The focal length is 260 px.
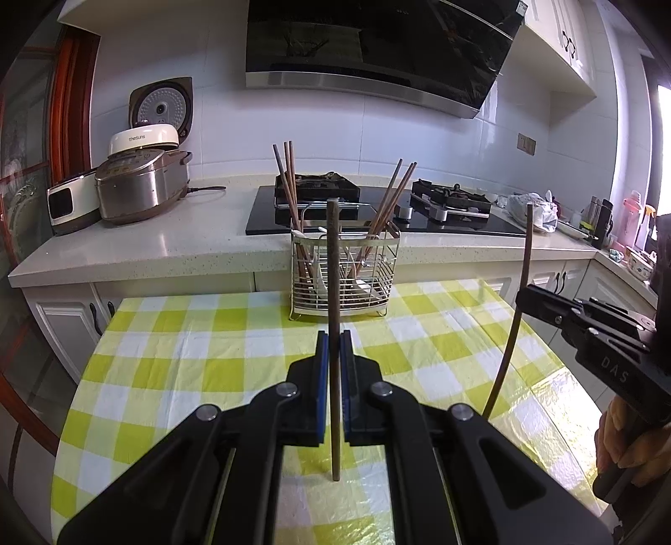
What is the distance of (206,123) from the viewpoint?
0.739 metres

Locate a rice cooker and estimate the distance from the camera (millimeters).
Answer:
(139, 189), 480 millimeters

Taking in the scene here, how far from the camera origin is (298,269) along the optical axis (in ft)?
1.225

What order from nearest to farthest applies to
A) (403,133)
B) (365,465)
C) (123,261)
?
(365,465) < (123,261) < (403,133)

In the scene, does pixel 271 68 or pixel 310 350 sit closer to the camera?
pixel 310 350

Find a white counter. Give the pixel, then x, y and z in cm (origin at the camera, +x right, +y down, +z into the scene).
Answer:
[168,243], at (-31.9, -6.2, 42.2)

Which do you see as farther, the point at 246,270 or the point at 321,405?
the point at 246,270

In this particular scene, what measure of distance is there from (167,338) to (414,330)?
404 mm

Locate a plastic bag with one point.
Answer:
(533, 210)

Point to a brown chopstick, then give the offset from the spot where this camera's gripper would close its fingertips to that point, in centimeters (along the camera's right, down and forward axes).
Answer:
[334,294], offset (0.0, -2.6, -0.9)

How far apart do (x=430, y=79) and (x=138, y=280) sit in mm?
1045

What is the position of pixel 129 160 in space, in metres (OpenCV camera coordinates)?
(-0.509, -0.287, 0.445)

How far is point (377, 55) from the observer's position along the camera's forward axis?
59.9 cm

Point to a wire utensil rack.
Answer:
(345, 273)

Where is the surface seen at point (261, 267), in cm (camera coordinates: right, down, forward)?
(-12.3, -1.4, 42.4)

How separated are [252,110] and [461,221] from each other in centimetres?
79.3

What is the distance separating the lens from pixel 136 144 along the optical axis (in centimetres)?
44.5

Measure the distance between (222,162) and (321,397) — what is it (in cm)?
97.4

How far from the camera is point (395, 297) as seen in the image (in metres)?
0.489

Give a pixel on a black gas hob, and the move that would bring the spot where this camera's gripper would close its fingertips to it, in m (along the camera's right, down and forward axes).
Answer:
(420, 210), offset (0.242, -0.220, 0.559)

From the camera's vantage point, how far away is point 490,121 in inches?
36.57

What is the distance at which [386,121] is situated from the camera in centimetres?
87.6

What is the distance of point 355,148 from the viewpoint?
36.03 inches
